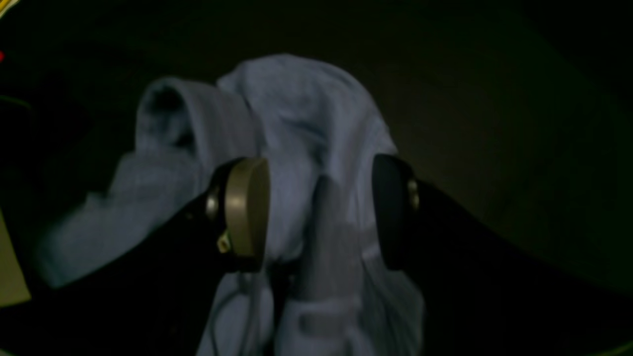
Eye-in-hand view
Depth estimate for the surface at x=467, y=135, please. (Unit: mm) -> 263 mm
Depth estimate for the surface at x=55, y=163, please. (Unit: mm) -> 266 mm
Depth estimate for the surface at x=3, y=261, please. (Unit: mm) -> 243 mm
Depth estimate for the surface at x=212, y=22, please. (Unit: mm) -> 298 mm
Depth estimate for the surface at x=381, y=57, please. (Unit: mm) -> 285 mm
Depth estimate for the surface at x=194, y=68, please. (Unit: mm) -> 284 mm
